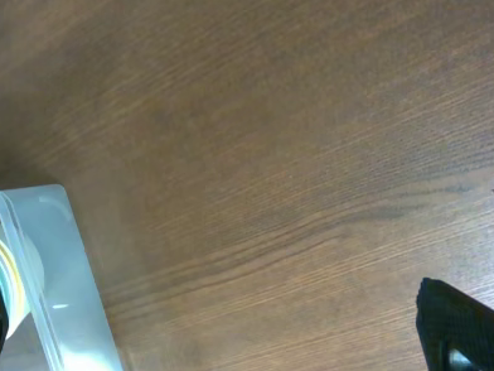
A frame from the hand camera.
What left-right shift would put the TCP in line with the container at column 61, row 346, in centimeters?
Probably 11.1 cm to the left.
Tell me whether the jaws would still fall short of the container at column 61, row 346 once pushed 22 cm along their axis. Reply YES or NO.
NO
